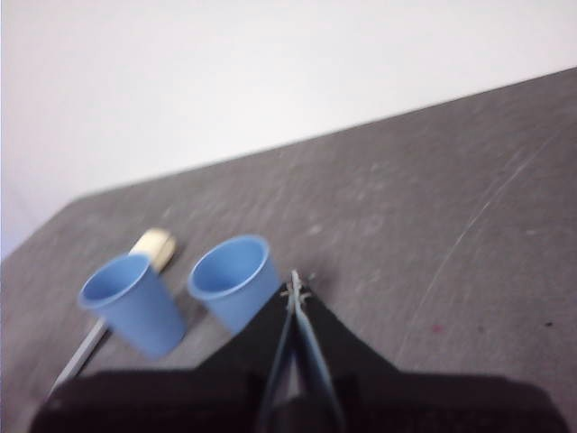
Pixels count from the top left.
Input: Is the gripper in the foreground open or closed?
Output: The gripper is closed, with its fingertips meeting.
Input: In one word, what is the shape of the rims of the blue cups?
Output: Round
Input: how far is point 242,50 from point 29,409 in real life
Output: 64.7 cm
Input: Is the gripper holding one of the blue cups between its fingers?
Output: No, neither blue cup is held between the gripper's fingers.
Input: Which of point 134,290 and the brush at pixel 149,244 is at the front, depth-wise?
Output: point 134,290
